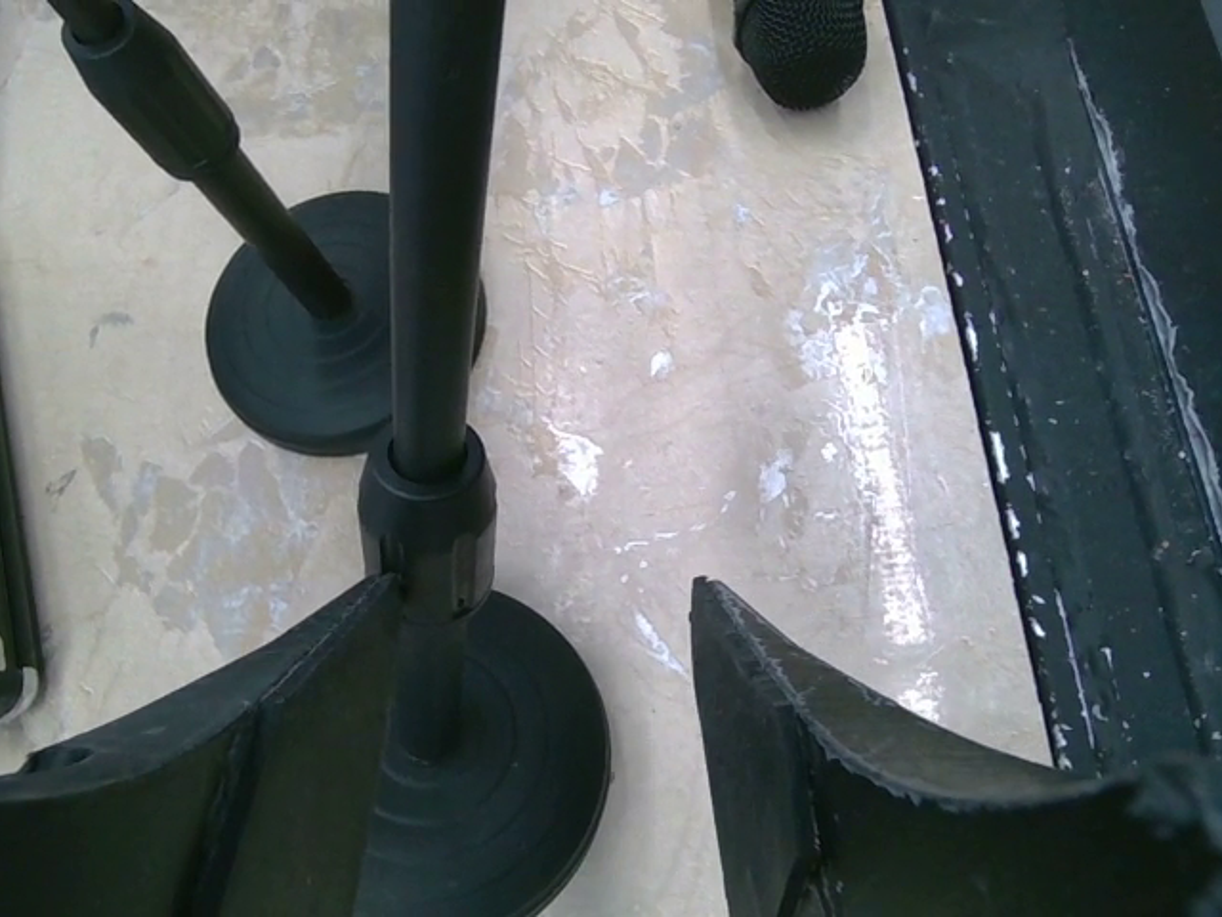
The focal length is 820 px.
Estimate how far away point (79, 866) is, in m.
0.053
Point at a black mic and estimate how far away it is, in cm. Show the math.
Position in the image: (827, 48)
Endpoints: (741, 55), (865, 55)
Size in pixels = 865 - 741 = 124 px
Actual size ≈ 4.6 cm
Distance from the camera = focal length * actual size / size in pixels = 820 * 4.6 / 124 = 30.4 cm
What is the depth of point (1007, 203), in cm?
30.5
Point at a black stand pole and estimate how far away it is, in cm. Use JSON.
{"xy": [298, 319], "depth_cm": 30.8}
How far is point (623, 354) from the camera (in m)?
0.308
